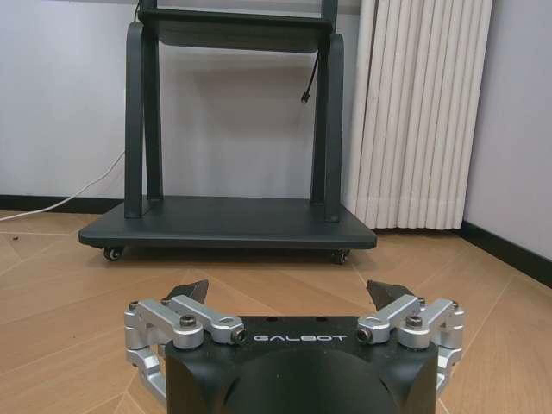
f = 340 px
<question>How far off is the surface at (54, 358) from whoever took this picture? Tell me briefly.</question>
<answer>Maybe 47.9 cm.</answer>
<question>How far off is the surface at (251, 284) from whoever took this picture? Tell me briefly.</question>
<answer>Maybe 73.3 cm.</answer>
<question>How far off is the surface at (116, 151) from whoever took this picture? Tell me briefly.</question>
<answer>Maybe 115.9 cm.</answer>
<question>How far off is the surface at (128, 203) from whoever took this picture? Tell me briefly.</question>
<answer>Maybe 86.0 cm.</answer>
